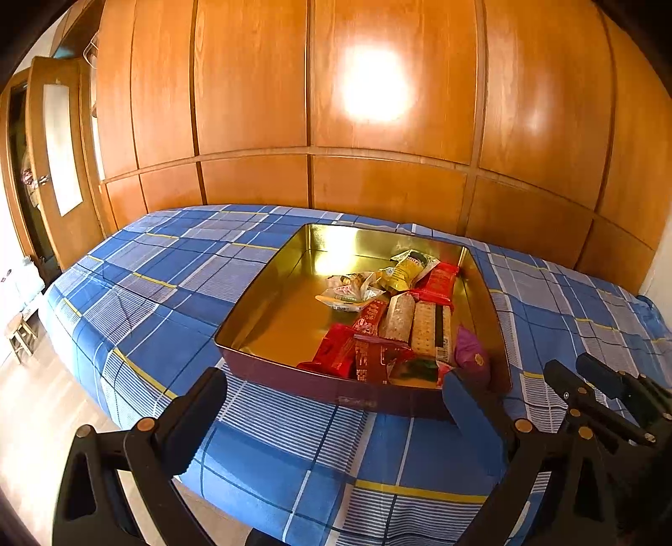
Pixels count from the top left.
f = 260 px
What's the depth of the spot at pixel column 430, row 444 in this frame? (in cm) 18.8 cm
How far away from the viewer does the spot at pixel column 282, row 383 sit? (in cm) 22.2 cm
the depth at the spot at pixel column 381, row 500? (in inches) 6.0 in
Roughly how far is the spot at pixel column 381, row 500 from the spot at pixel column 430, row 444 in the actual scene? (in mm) 67 mm
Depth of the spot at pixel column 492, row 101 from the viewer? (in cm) 35.8 cm
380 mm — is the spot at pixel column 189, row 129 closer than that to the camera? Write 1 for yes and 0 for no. 0
